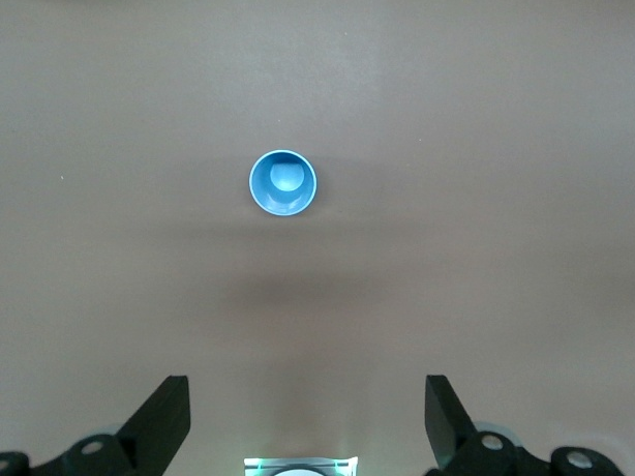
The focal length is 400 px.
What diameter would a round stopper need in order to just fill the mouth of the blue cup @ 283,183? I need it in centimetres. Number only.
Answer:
8
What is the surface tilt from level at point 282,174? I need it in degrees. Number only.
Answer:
3
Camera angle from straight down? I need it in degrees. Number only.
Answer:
16
